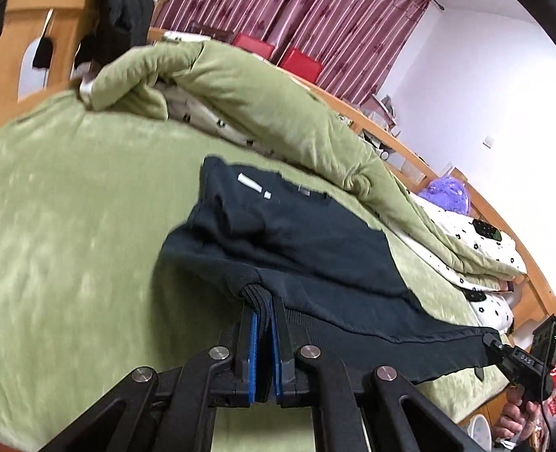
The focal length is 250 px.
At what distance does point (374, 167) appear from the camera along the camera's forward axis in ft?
2.777

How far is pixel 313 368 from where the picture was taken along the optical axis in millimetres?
68

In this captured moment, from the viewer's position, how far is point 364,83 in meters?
2.213

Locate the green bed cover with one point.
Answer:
[44, 222]

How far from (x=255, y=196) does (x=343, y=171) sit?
426mm

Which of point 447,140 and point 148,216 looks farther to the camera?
point 447,140

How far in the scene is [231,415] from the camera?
0.645 feet

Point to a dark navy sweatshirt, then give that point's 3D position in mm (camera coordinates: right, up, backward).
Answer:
(305, 234), at (53, -16, -468)

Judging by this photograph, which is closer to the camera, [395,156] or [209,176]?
[209,176]

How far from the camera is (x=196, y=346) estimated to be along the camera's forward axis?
238mm

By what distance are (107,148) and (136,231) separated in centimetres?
25.2

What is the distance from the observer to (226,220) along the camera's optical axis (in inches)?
14.04

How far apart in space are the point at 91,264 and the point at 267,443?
29.0 centimetres

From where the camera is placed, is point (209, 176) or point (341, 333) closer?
point (341, 333)

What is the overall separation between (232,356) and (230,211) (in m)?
0.304

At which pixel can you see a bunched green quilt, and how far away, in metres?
(249,93), 0.604 metres

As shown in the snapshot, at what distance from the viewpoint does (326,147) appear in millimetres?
747

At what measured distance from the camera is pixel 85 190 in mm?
310

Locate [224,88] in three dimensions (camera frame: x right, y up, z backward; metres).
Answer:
(-0.136, 0.373, -0.583)

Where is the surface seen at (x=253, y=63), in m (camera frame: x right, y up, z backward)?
(-0.064, 0.478, -0.614)
